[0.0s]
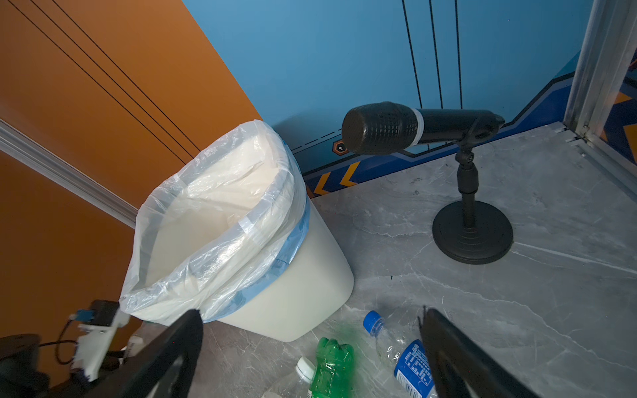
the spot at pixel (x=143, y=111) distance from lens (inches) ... 20
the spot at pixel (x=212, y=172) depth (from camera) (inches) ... 16
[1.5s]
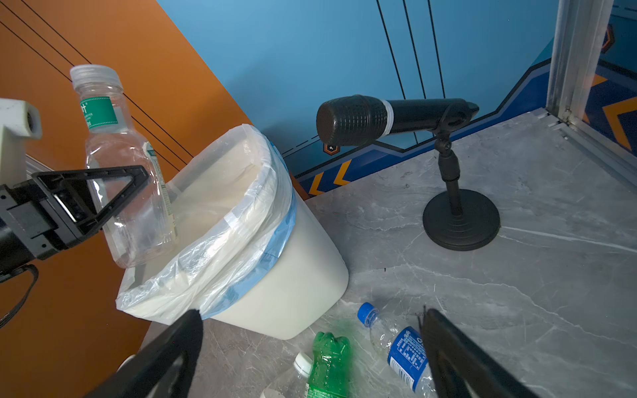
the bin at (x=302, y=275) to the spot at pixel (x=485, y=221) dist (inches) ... 12
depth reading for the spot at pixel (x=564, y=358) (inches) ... 10
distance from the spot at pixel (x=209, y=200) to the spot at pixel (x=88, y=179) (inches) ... 9
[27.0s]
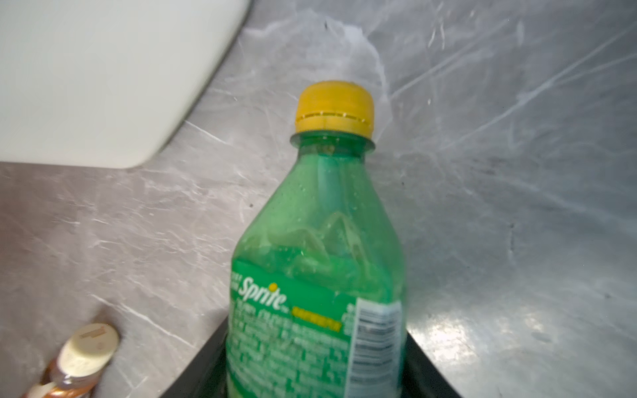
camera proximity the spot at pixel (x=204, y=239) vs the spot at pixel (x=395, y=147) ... spot at pixel (x=395, y=147)
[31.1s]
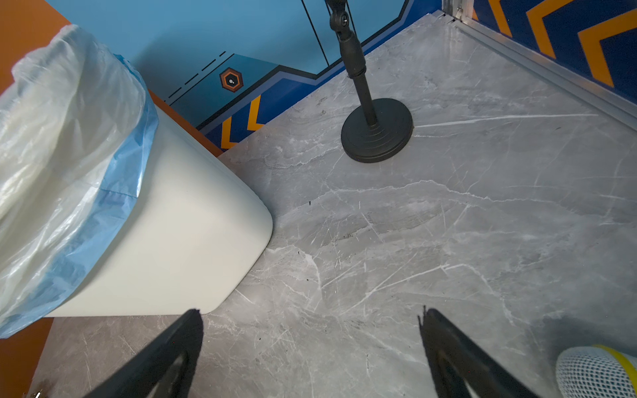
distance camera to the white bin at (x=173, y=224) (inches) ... 9
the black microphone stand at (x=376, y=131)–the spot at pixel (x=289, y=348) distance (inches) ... 12
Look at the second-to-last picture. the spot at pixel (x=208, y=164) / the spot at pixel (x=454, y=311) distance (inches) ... 7
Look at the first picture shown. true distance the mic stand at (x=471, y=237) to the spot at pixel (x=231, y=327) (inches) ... 21
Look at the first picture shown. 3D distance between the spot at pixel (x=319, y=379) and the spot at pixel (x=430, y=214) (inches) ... 13
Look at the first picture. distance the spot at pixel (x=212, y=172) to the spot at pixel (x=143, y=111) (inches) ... 11
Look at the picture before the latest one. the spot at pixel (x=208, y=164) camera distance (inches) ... 7
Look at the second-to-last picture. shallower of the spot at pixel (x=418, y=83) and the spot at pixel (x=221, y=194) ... spot at pixel (x=418, y=83)
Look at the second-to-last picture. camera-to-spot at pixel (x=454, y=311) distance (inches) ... 5
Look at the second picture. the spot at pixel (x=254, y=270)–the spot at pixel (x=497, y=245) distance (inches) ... 15
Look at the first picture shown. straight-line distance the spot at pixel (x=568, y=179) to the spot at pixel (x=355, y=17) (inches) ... 17
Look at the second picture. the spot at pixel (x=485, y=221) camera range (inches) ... 14
